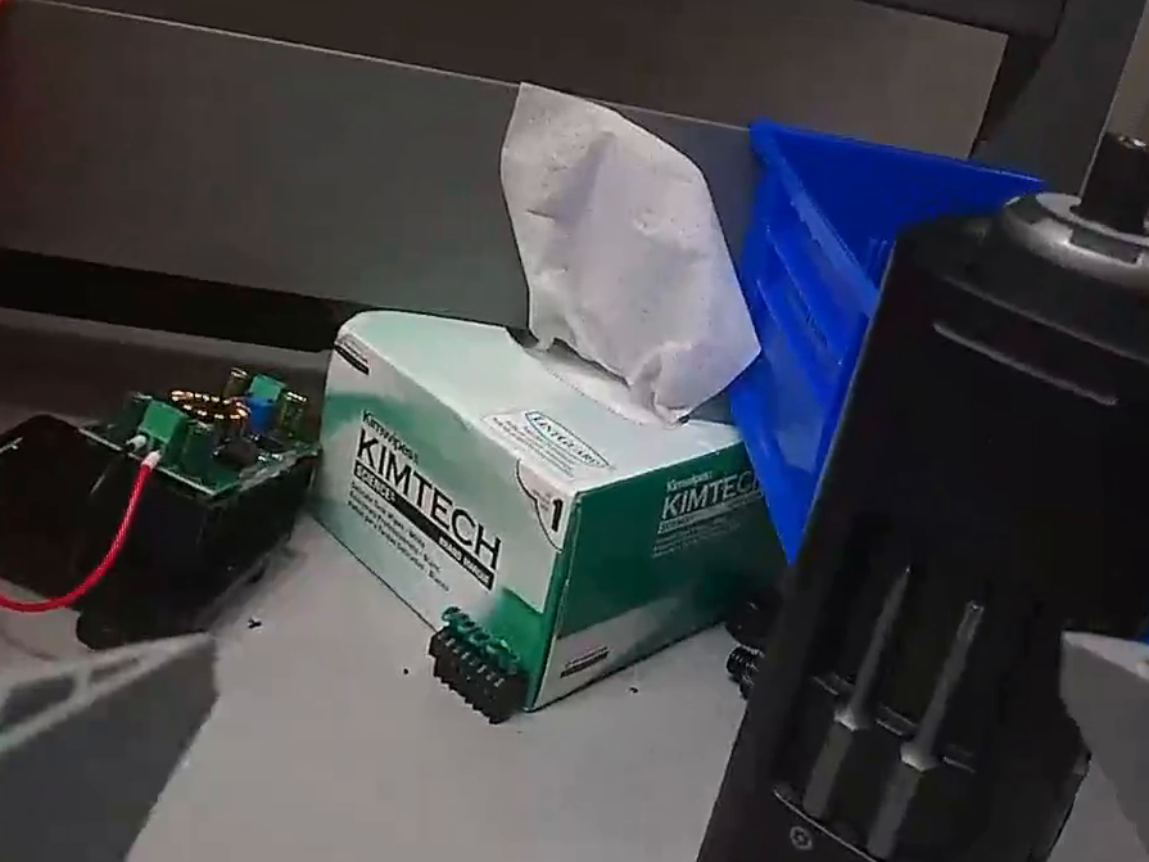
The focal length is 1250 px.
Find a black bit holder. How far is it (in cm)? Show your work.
Location: (942, 729)
Opposite edges: (772, 639), (1077, 786)
Span in pixels = √((1077 − 772)² + (786 − 639)²) = 339 px
Real span ≈ 5.4 cm
Distance from the camera = focal length × real span / span in pixels = 1250 × 5.4 / 339 = 19.9 cm
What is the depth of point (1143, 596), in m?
0.180
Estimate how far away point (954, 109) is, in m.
0.452
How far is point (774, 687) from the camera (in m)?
0.211
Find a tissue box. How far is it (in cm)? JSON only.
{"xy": [547, 497], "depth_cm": 34.0}
